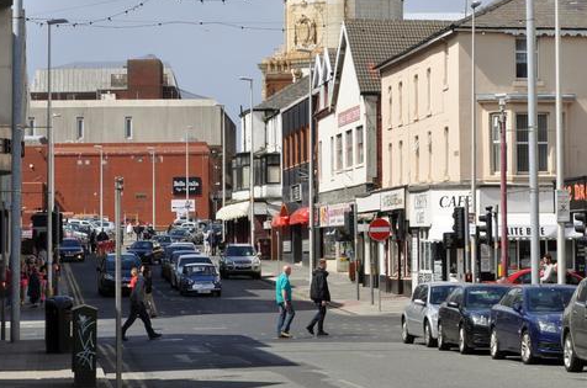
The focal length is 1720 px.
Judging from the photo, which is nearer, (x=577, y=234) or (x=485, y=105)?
(x=577, y=234)

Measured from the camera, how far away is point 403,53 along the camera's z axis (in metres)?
66.2

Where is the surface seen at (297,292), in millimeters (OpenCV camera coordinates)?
(177, 3854, 67545)

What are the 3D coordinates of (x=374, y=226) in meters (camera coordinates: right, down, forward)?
(2.53, 1.00, 53.84)

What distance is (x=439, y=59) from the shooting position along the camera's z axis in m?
61.8

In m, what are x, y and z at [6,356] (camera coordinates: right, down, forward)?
(-5.46, 3.09, 33.26)

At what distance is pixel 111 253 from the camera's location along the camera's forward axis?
79948 mm

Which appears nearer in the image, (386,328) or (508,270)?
(386,328)

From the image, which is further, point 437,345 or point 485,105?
point 485,105

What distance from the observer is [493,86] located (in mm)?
59798

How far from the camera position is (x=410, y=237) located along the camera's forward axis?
66.9 m

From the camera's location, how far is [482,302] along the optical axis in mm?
34569

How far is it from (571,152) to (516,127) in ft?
6.98

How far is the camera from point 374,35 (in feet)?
254

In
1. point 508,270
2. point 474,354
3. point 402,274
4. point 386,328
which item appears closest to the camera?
point 474,354

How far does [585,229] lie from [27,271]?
22.5 meters

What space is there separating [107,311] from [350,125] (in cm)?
2598

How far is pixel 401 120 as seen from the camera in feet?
226

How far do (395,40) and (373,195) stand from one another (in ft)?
28.3

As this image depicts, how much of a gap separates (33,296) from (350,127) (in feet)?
71.8

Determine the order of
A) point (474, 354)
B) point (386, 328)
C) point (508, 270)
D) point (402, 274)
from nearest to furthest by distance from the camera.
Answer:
1. point (474, 354)
2. point (386, 328)
3. point (508, 270)
4. point (402, 274)

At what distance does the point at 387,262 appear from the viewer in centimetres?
7132

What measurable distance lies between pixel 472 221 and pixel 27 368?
2913 cm
